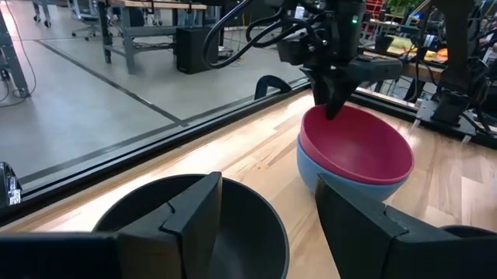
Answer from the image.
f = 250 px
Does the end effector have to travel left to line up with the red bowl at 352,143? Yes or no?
no

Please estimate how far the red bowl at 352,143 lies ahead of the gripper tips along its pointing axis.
About 26.1 cm.

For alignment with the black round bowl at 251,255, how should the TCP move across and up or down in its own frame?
It's 0.9 cm left and 13.3 cm down.

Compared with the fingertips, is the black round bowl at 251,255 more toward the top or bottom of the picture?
The black round bowl at 251,255 is nearer the bottom of the picture than the fingertips.

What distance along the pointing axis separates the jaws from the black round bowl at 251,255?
Approximately 9.7 cm.

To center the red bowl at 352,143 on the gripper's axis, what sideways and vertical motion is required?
Go 14.5 cm right and 7.7 cm down.

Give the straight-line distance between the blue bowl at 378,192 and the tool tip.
Looks like 20.9 cm.

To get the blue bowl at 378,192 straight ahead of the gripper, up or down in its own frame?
Go down.

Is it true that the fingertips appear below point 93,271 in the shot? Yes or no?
No.

